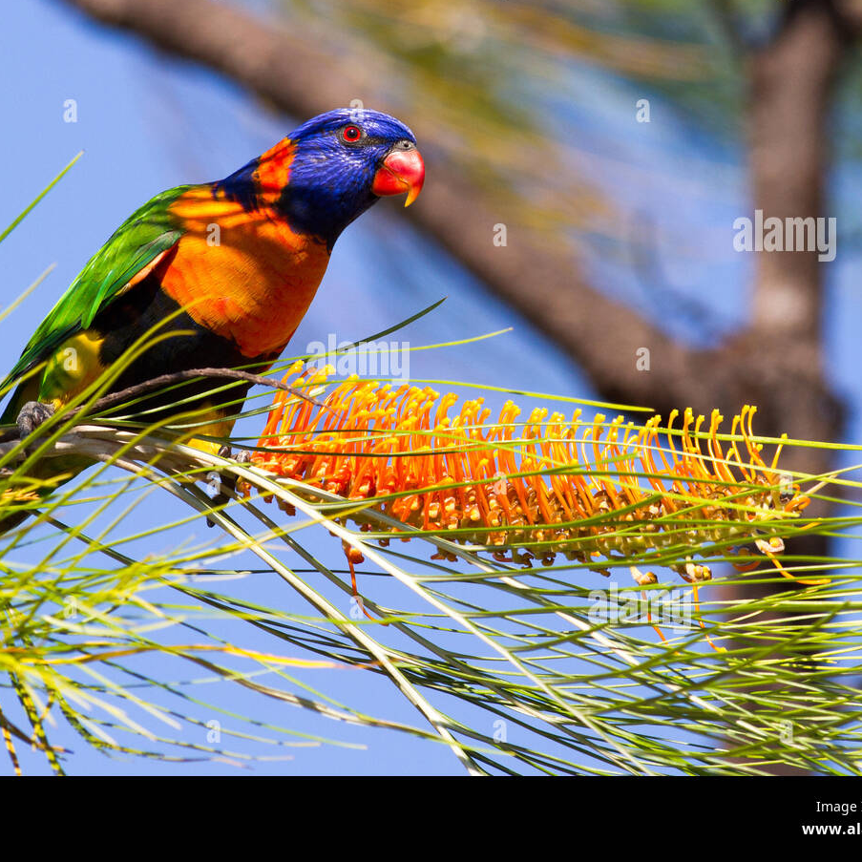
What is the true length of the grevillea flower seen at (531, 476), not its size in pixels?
145 millimeters
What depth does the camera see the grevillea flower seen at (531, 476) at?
412 millimeters
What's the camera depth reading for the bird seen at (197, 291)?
567 millimeters
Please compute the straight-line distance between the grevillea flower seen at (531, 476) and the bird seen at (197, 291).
196 millimeters
